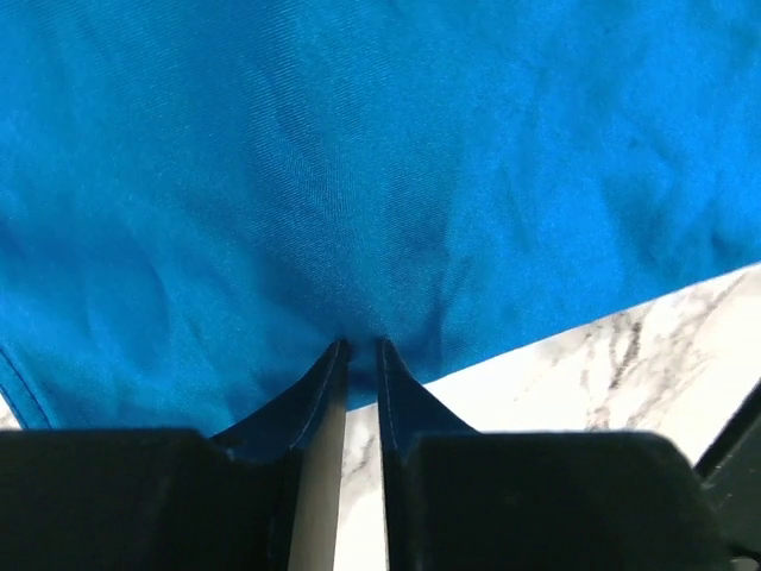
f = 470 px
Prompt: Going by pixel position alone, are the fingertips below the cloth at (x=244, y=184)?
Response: Yes

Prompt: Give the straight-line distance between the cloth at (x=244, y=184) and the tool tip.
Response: Around 6.2 cm

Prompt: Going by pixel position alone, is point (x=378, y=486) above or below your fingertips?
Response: Below

